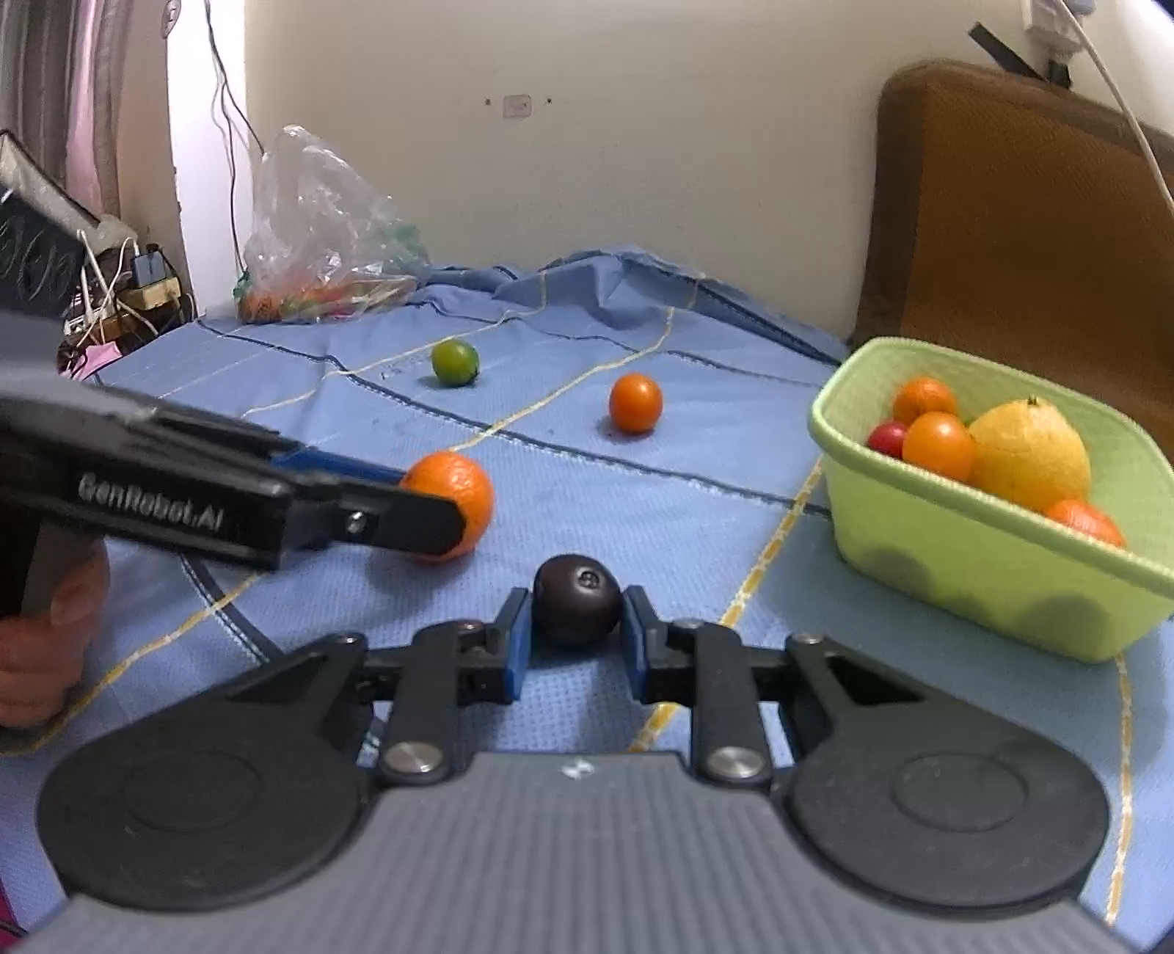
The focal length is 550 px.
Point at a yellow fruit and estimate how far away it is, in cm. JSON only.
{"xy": [1033, 461], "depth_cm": 14.9}
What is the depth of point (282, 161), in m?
0.456
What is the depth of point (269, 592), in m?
0.184
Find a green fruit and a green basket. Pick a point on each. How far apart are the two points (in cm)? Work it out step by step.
Green fruit: at (454, 362), depth: about 33.8 cm
Green basket: at (943, 541), depth: about 14.2 cm
Difference across the image: about 21.2 cm
Depth difference = 33.8 - 14.2 = 19.6 cm
Total distance = sqrt(difference across the image^2 + depth difference^2) = sqrt(21.2^2 + 19.6^2) = 28.9 cm
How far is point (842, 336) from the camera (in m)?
0.433
